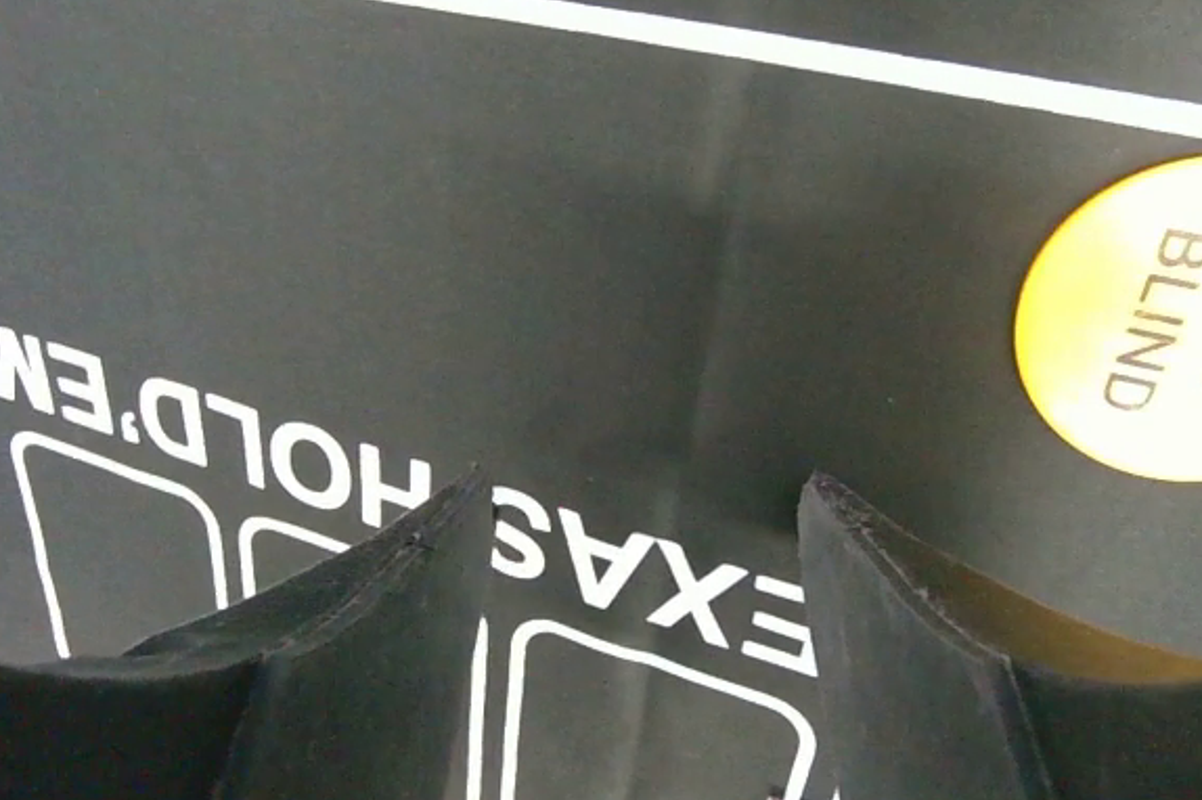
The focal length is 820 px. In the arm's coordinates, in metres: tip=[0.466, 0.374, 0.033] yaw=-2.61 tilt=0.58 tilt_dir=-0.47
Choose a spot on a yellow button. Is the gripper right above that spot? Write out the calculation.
Yellow button: pixel (1169, 306)
Spot straight below the gripper: (664, 464)
Gap right in the picture ~ 0.078 m
Gap up in the picture ~ 0.041 m
Picture right, in the arm's axes = (cos(yaw), sin(yaw)) = (cos(-2.61), sin(-2.61)) = (-0.862, -0.507)
Picture up, in the arm's axes = (-sin(yaw), cos(yaw)) = (0.507, -0.862)
Move = gap right * picture right + gap up * picture up = 0.078 * (-0.862, -0.507) + 0.041 * (0.507, -0.862) = (-0.046, -0.075) m
Target = tip + move = (0.466, 0.374) + (-0.046, -0.075) = (0.420, 0.299) m
Distance to move = sqrt((-0.046)**2 + (-0.075)**2) = 0.088 m
Lined up (within 0.02 m)? 0.088 >= 0.02, so no
